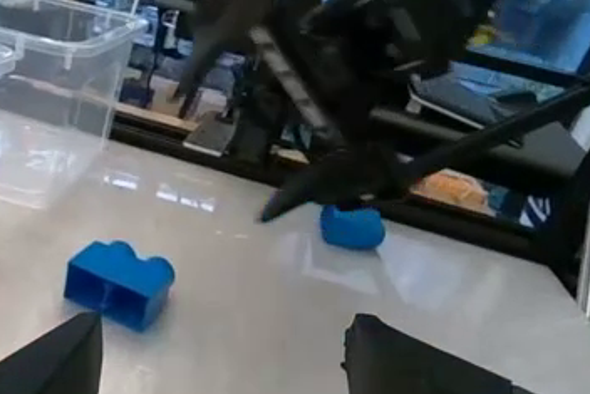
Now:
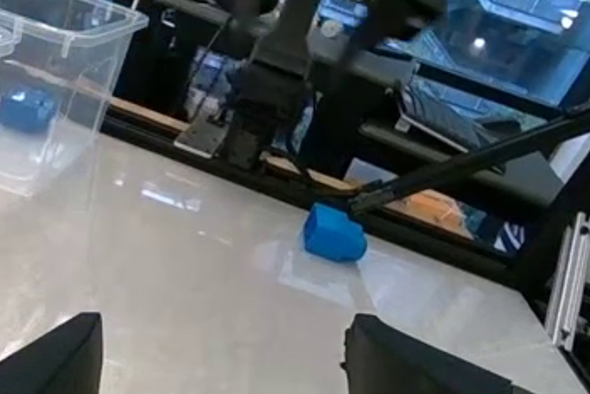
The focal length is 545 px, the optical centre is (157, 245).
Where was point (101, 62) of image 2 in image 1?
[104, 70]
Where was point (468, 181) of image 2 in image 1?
[486, 158]
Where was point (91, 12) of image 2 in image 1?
[92, 21]
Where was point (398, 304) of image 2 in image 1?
[423, 288]
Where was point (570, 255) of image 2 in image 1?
out of view
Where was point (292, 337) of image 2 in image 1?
[316, 330]
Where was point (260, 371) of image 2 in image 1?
[286, 366]
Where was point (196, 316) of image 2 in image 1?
[218, 315]
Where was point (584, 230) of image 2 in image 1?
out of view
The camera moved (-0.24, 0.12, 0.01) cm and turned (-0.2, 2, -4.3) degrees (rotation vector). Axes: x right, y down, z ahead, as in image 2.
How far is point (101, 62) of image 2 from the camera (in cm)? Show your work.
Same point in image 1: (104, 70)
Lens distortion: small
Corrected for the turn = (104, 70) rotated by (0.2, -2, 4.3) degrees = (98, 63)
Shift in x = 98 - 101 = -3 px, too small to triangulate
Depth ≈ 50.4 cm
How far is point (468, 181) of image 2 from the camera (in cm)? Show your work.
Same point in image 1: (486, 158)
Lens distortion: small
Corrected for the turn = (486, 158) rotated by (0.2, -2, 4.3) degrees = (466, 182)
Shift in x = 466 - 468 = -2 px, too small to triangulate
Depth ≈ 83.9 cm
